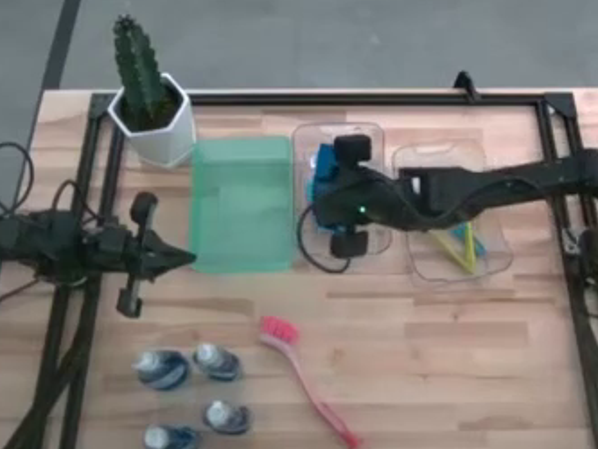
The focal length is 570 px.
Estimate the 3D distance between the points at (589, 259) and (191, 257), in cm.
61.8
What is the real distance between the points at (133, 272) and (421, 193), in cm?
43.1
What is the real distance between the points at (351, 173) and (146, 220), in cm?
34.4
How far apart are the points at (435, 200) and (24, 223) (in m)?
0.561
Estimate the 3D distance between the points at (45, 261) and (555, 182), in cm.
73.3
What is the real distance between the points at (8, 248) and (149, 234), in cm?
21.3
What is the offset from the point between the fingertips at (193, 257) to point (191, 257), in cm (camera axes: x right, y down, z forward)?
-0.2, -0.1, -0.5
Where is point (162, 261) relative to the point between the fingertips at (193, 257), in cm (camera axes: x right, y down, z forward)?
-4.3, 0.4, -1.4
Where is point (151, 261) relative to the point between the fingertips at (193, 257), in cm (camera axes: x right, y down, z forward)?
-5.7, 0.3, -1.9
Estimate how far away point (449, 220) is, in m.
0.739
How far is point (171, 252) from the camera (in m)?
0.859
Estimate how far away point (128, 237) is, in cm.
85.2
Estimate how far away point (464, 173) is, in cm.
74.3
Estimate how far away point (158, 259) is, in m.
0.852
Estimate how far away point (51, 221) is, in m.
0.787
